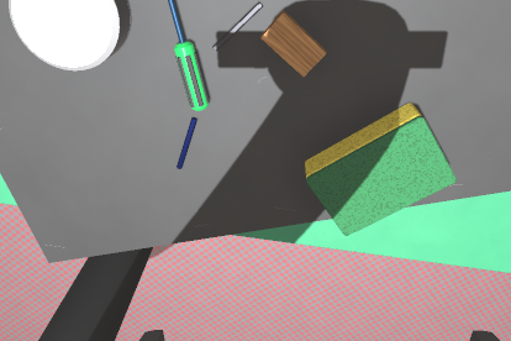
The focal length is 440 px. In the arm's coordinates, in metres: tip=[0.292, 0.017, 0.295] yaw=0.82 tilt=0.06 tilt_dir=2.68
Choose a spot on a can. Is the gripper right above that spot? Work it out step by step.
Can: pixel (69, 11)
Going straight down, the gripper lands at: (292, 48)
Gap right in the image ≈ -0.171 m
Gap up in the image ≈ 0.032 m
Image right, in the arm's axes = (cos(yaw), sin(yaw)) = (cos(0.82), sin(0.82)) = (0.682, 0.731)
Image up, in the arm's axes = (-sin(yaw), cos(yaw)) = (-0.731, 0.682)
Move = gap right · image right + gap up · image up = -0.171 · (0.682, 0.731) + 0.032 · (-0.731, 0.682) = (-0.140, -0.103) m
New position = tip + move = (0.292, 0.017) + (-0.140, -0.103) = (0.152, -0.086) m
Length of the move = √((-0.140)² + (-0.103)²) = 0.174 m
Lined up (within 0.02 m)? 0.174 ≥ 0.02, so no
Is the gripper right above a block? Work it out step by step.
Block: pixel (293, 43)
Going straight down, the gripper lands at: (292, 48)
Gap right in the image ≈ 0.000 m
Gap up in the image ≈ 0.004 m
Image right, in the arm's axes = (cos(yaw), sin(yaw)) = (cos(0.82), sin(0.82)) = (0.682, 0.731)
Image up, in the arm's axes = (-sin(yaw), cos(yaw)) = (-0.731, 0.682)
Move = gap right · image right + gap up · image up = 0.000 · (0.682, 0.731) + 0.004 · (-0.731, 0.682) = (-0.003, 0.003) m
New position = tip + move = (0.292, 0.017) + (-0.003, 0.003) = (0.289, 0.020) m
Length of the move = √((-0.003)² + 0.003²) = 0.004 m
Lined up (within 0.02 m)? 0.004 < 0.02, so yes
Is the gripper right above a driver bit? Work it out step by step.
Driver bit: pixel (237, 26)
Going straight down, the gripper lands at: (292, 48)
Gap right in the image ≈ -0.046 m
Gap up in the image ≈ 0.016 m
Image right, in the arm's axes = (cos(yaw), sin(yaw)) = (cos(0.82), sin(0.82)) = (0.682, 0.731)
Image up, in the arm's axes = (-sin(yaw), cos(yaw)) = (-0.731, 0.682)
Move = gap right · image right + gap up · image up = -0.046 · (0.682, 0.731) + 0.016 · (-0.731, 0.682) = (-0.043, -0.023) m
New position = tip + move = (0.292, 0.017) + (-0.043, -0.023) = (0.249, -0.006) m
Length of the move = √((-0.043)² + (-0.023)²) = 0.049 m
Lined up (within 0.02 m)? 0.049 ≥ 0.02, so no
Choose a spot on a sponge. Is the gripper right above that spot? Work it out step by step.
Sponge: pixel (379, 171)
Going straight down, the gripper lands at: (292, 48)
Gap right in the image ≈ 0.079 m
Gap up in the image ≈ -0.102 m
Image right, in the arm's axes = (cos(yaw), sin(yaw)) = (cos(0.82), sin(0.82)) = (0.682, 0.731)
Image up, in the arm's axes = (-sin(yaw), cos(yaw)) = (-0.731, 0.682)
Move = gap right · image right + gap up · image up = 0.079 · (0.682, 0.731) + (-0.102) · (-0.731, 0.682) = (0.128, -0.012) m
New position = tip + move = (0.292, 0.017) + (0.128, -0.012) = (0.420, 0.005) m
Length of the move = √(0.128² + (-0.012)²) = 0.129 m
Lined up (within 0.02 m)? 0.129 ≥ 0.02, so no
